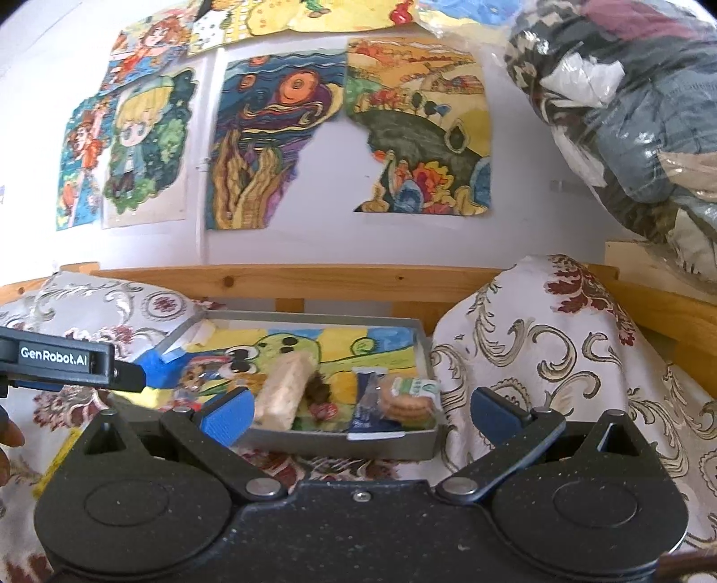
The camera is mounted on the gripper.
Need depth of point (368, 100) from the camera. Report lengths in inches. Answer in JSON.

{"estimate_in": 20.4}

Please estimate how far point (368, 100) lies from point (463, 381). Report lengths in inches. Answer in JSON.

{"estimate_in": 19.6}

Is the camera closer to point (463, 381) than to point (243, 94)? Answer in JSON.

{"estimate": true}

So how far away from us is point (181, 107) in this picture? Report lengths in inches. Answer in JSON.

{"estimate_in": 21.3}

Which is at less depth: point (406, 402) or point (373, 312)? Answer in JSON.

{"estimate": "point (406, 402)"}

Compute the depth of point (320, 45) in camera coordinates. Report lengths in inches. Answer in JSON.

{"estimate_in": 19.8}

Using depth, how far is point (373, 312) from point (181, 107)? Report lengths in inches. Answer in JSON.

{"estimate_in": 23.3}

